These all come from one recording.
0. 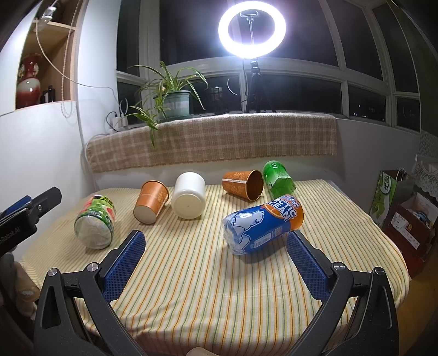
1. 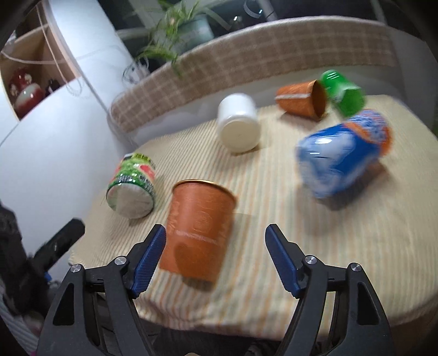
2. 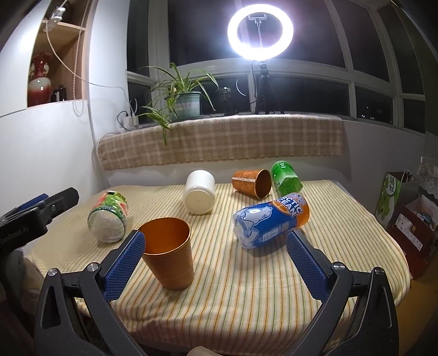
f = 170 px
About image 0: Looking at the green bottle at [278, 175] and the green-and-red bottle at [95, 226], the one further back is the green bottle.
